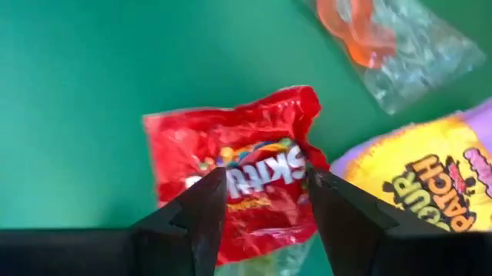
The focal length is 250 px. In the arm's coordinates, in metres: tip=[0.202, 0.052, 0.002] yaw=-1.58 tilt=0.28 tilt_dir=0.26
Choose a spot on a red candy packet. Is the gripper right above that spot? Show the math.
Red candy packet: pixel (239, 176)
Where the gripper would land: (269, 179)
Error right in the image ≈ -0.013 m
Error up in the image ≈ 0.002 m
Image right, in the arm's axes = (cos(yaw), sin(yaw)) = (cos(-1.58), sin(-1.58)) = (-0.009, -1.000)
Image up, in the arm's axes = (-sin(yaw), cos(yaw)) = (1.000, -0.009)
Move = error right × image right + error up × image up = -0.013 × (-0.009, -1.000) + 0.002 × (1.000, -0.009) = (0.002, 0.013) m
Target = tip + move = (0.202, 0.052) + (0.002, 0.013) = (0.204, 0.065) m
Length of the move = √(0.002² + 0.013²) = 0.013 m
Lined up (within 0.02 m)? 0.013 < 0.02, so yes
